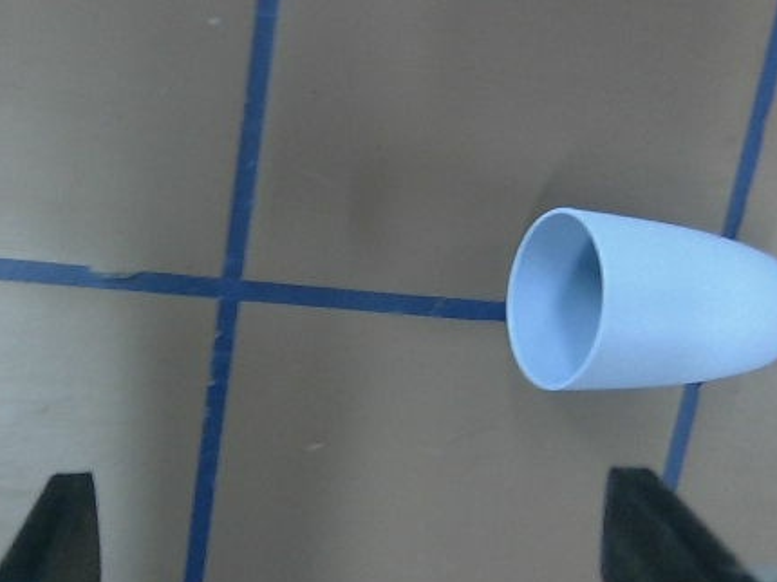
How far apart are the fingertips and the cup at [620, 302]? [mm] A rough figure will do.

around 211 millimeters

